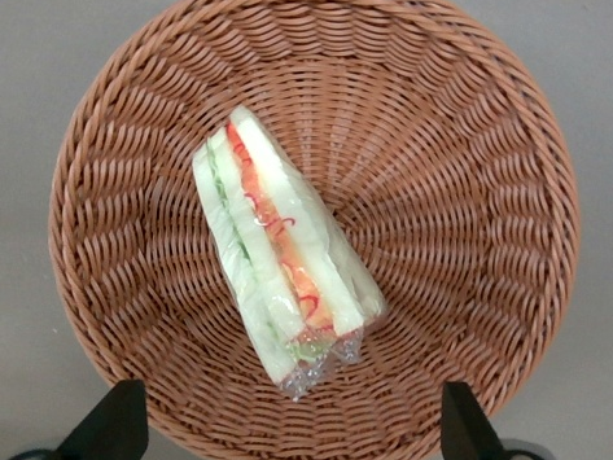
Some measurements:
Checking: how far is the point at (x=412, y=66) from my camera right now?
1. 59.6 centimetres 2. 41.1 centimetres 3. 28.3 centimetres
3. 28.3 centimetres
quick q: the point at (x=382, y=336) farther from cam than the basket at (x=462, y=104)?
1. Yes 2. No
1. Yes
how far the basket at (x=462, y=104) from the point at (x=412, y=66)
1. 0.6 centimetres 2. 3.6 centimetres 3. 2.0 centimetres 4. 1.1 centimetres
2. 3.6 centimetres
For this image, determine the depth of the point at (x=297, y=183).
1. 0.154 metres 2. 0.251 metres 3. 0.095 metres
2. 0.251 metres
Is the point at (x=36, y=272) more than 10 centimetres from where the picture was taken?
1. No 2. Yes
2. Yes
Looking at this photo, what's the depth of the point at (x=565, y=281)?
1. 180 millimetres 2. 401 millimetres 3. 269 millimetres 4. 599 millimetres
3. 269 millimetres
